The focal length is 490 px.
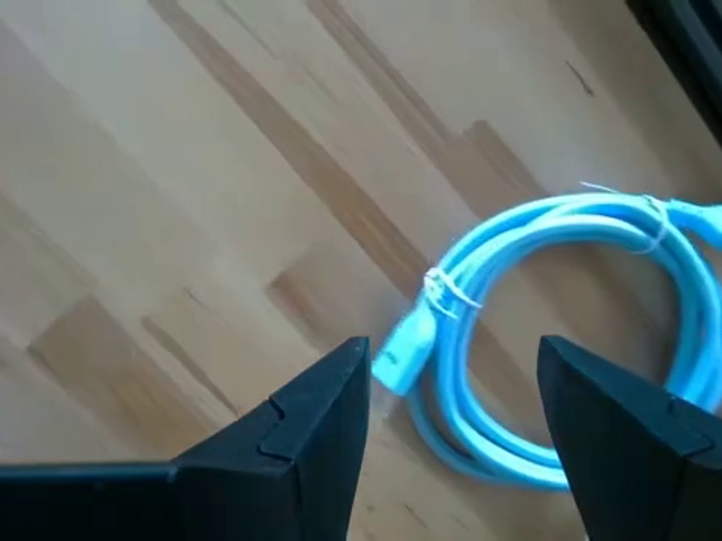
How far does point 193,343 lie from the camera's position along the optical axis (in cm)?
21.4

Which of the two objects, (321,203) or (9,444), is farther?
(9,444)

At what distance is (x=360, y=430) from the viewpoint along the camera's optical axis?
91mm

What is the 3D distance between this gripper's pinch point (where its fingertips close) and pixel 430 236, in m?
0.101

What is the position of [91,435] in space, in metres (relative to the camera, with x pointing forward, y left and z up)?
(0.224, 0.115, -0.071)

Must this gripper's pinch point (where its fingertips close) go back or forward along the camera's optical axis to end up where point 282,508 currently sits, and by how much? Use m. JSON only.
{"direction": "back", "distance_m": 0.053}

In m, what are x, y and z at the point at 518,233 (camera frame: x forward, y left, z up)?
(0.181, -0.061, 0.014)

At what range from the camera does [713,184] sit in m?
0.194

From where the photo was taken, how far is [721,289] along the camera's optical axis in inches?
7.20

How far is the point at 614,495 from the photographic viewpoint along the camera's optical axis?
0.070m

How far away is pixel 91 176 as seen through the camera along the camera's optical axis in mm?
202

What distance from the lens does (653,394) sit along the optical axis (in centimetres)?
7.1

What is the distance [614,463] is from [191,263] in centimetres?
17.7

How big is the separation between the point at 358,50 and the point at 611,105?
0.105m

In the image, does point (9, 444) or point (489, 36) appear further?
point (9, 444)

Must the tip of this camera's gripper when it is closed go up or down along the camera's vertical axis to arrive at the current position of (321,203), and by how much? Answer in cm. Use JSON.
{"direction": "up", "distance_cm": 4.6}

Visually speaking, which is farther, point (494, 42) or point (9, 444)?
point (9, 444)

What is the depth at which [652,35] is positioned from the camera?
183 mm

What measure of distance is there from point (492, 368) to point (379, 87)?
0.421ft

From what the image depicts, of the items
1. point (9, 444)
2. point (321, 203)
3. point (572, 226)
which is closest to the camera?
point (572, 226)

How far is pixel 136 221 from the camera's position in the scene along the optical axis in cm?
20.5

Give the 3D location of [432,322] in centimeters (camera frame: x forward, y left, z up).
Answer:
(18.8, -2.8, -2.0)

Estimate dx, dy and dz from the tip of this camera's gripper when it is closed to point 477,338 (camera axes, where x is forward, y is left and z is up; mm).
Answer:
(103, -28, -12)

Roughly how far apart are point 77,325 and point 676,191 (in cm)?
25.8

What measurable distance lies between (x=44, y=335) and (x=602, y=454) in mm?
220

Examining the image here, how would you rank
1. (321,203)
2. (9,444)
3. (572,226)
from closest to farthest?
(572,226) < (321,203) < (9,444)

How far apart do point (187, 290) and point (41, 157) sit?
0.241 ft
